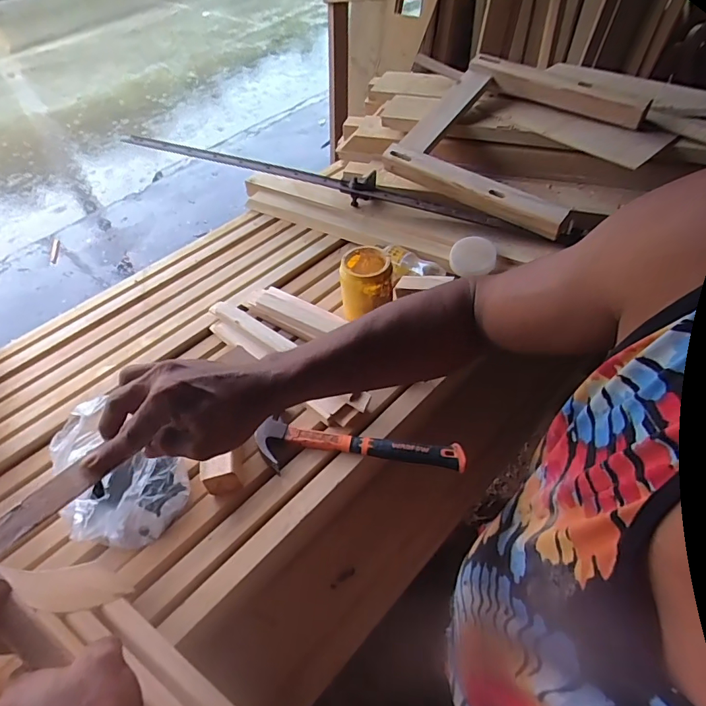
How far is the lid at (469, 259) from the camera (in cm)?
90.1
